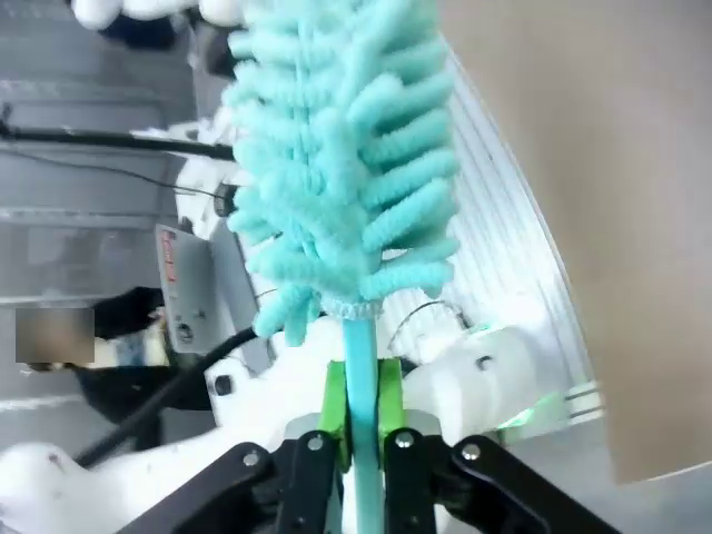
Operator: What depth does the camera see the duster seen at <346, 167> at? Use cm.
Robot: 9.8
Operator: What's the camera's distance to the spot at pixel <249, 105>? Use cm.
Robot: 10.7
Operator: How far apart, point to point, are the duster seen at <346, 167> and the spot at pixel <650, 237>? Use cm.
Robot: 41.1
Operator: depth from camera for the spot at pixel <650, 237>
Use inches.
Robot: 14.0
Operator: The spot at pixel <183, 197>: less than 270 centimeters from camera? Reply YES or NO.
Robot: YES.
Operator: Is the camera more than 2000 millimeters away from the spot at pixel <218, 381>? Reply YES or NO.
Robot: NO.
